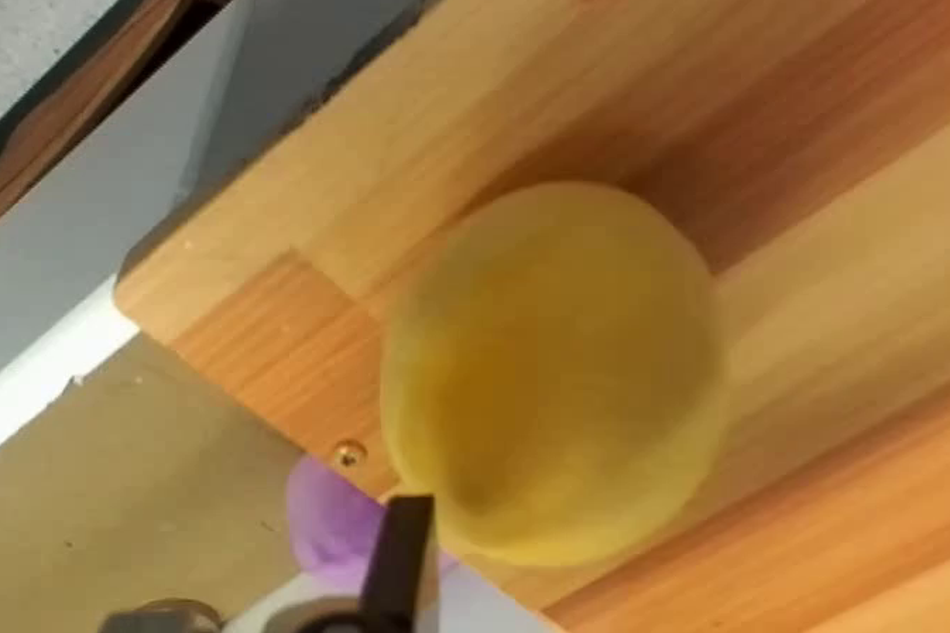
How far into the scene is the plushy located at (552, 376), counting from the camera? Roughly 16.5cm
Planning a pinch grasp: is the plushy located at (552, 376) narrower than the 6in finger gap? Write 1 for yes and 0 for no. 1
